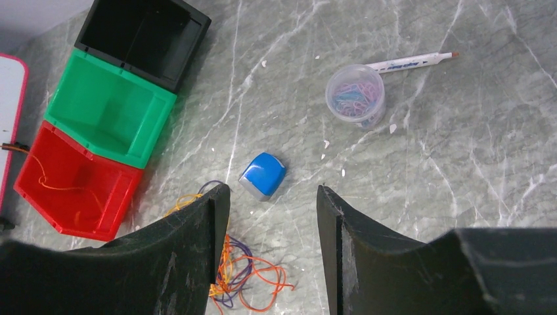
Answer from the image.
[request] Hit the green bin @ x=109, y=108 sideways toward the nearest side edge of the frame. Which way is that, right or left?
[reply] Left.
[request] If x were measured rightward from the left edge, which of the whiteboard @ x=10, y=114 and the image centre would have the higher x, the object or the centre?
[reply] The centre.
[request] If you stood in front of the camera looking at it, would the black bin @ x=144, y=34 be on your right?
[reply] Yes.
